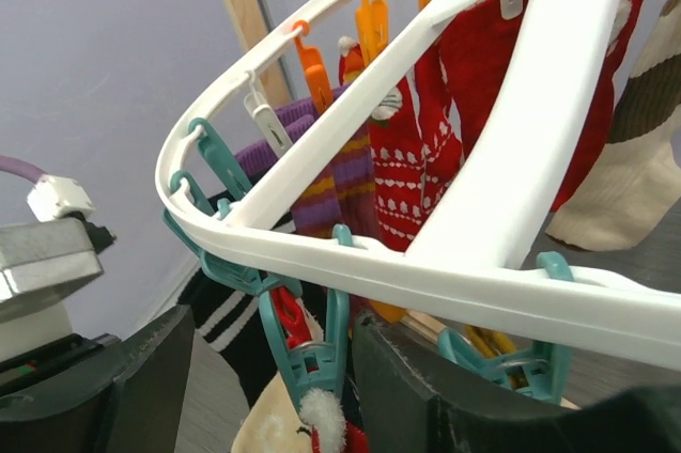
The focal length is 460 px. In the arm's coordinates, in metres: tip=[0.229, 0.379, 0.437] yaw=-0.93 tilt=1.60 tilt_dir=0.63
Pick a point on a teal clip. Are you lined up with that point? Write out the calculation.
Teal clip: at (312, 362)
Going straight down, the gripper lands at: (280, 337)
Offset right in the image ≈ 0.010 m
Offset up in the image ≈ -0.007 m
Image right, in the arm's axes = (cos(yaw), sin(yaw)) = (cos(-0.93), sin(-0.93)) = (0.598, -0.802)
Image up, in the arm's axes = (-sin(yaw), cos(yaw)) = (0.802, 0.598)
Move = offset right × image right + offset up × image up = 0.010 × (0.598, -0.802) + (-0.007) × (0.802, 0.598) = (0.000, -0.012) m
Target = tip + move = (0.229, 0.379) + (0.000, -0.012) = (0.229, 0.367) m
Length of the move = √(0.000² + (-0.012)²) = 0.012 m
Lined up (within 0.02 m)? 0.012 < 0.02, so yes
